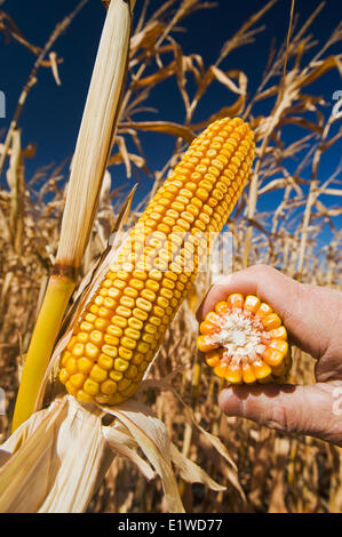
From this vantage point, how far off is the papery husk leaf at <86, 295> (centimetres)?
approx. 19.1 cm

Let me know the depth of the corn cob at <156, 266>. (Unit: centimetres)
approx. 19.8 cm

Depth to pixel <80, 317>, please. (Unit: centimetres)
approx. 19.3 cm

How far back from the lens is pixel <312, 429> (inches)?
approx. 8.6 in

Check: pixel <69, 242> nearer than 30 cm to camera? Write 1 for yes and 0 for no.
1

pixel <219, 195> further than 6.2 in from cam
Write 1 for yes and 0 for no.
1

